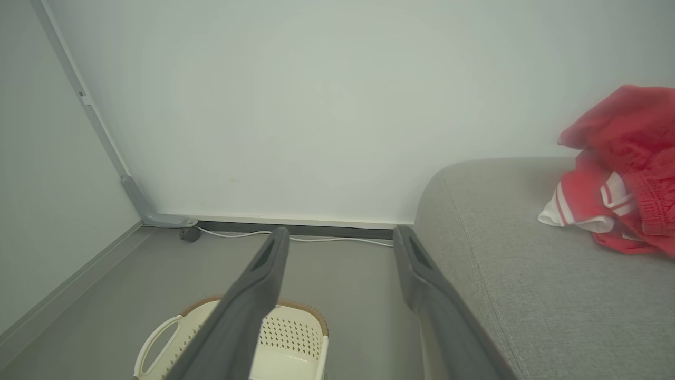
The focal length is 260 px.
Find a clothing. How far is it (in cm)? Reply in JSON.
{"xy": [622, 174], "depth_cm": 27.0}
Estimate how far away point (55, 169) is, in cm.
67.7
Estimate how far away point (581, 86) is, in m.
0.543
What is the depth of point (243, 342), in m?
0.067
